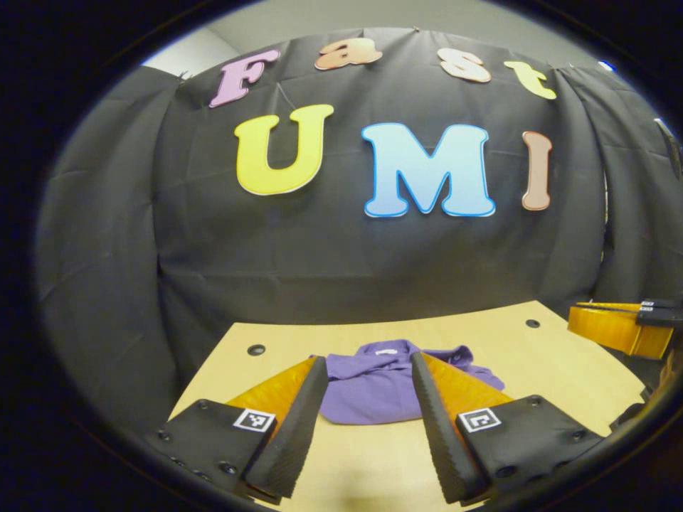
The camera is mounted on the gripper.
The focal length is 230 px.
The estimated depth of the black cloth wall at [344, 248] from the camera is 27.6 inches.
The range from the camera to the point at [223, 147] is 27.2 inches.
Comparing the point at [423, 220] and the point at [299, 313], the smaller distance from the camera belongs to the point at [423, 220].
The point at [361, 175] appears at a camera distance of 25.9 inches.
The point at [299, 313] and the black cloth wall at [344, 248] sit about 11.9 inches from each other.
Between the point at [204, 281] and the point at [272, 195], the one lying at greater depth is the point at [204, 281].
From where the picture was taken, the point at [318, 216] is about 27.3 inches away.
The segment joining the point at [204, 281] and the point at [223, 147] has a length of 23.3 inches.
